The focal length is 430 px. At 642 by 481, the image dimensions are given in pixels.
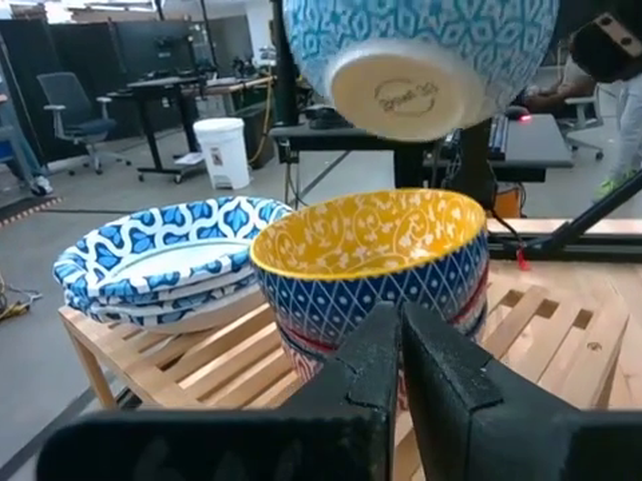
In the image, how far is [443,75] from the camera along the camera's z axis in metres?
0.152

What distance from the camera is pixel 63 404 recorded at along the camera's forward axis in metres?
1.838

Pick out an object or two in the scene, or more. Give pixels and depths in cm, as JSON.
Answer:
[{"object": "teal-bottomed bowl", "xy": [416, 60], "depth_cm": 14.7}, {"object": "yellow-lined bowl", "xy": [369, 254], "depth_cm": 28.0}]

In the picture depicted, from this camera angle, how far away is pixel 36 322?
2469 mm

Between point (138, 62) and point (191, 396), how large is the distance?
4.603 meters

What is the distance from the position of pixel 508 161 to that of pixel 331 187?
2.539m

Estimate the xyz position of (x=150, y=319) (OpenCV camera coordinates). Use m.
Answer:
(-0.113, 0.053, 0.298)

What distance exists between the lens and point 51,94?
4449 mm

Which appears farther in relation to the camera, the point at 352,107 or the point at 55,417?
the point at 55,417

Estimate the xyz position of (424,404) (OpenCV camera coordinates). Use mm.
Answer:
(19, 30, 79)

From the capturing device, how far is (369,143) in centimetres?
114.7

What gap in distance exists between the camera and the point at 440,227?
0.827 feet

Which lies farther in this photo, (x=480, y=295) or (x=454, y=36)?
(x=480, y=295)

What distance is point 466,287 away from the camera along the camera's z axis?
0.190 meters

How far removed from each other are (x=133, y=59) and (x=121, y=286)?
179.17 inches

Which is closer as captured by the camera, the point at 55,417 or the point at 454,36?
the point at 454,36

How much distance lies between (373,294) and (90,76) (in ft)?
17.775

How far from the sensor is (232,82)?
467.8 centimetres
